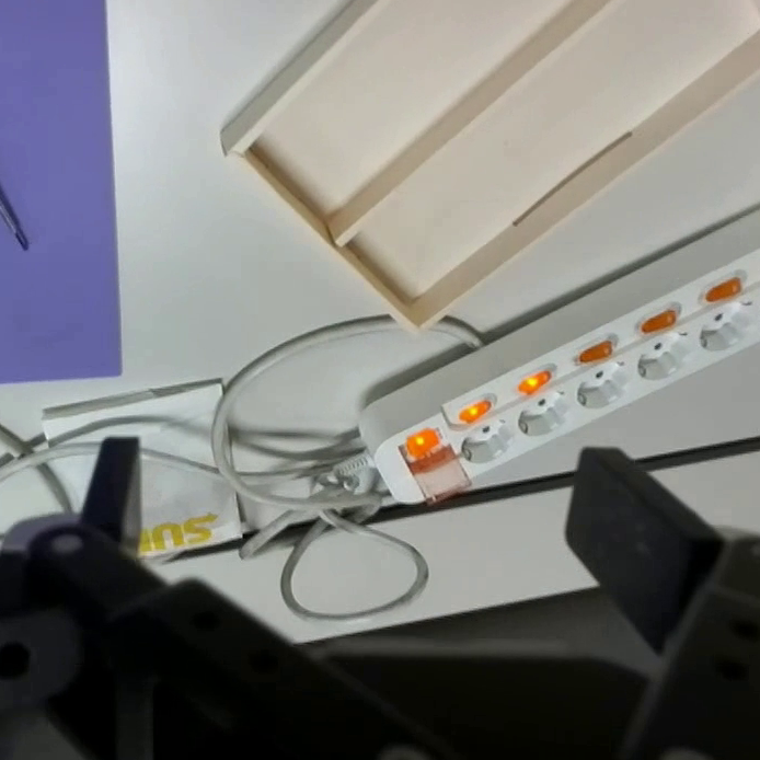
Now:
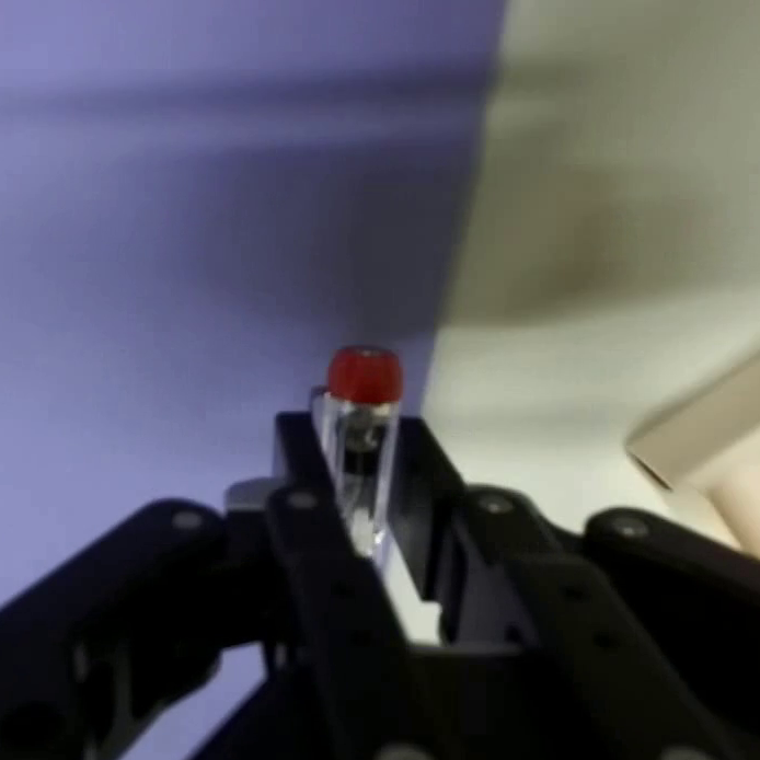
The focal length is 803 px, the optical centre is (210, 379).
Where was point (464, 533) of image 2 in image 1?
on the gripper
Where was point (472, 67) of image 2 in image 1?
out of view
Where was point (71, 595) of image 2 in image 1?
on the gripper
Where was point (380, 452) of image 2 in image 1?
moved
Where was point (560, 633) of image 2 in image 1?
on the gripper
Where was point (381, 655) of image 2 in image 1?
on the gripper
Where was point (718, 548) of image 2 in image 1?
on the gripper
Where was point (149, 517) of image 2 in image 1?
on the gripper
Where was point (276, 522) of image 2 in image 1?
on the gripper
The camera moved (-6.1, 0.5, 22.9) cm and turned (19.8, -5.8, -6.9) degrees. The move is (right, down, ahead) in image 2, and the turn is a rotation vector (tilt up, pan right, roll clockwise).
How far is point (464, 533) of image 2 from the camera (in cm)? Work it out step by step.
Match in image 1: it moves with the camera, so can't triangulate
Estimated depth: about 12.3 cm
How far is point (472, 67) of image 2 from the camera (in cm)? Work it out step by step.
Match in image 1: out of view, so can't triangulate
Estimated depth: about 19.6 cm
